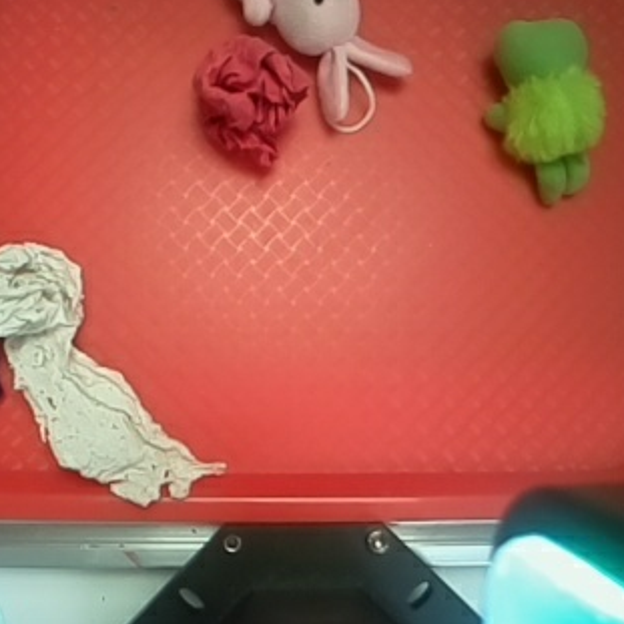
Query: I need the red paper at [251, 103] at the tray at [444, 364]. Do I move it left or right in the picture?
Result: Right.
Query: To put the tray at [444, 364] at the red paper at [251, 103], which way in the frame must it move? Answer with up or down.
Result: Up.
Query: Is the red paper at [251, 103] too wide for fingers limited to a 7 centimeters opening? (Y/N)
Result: N.
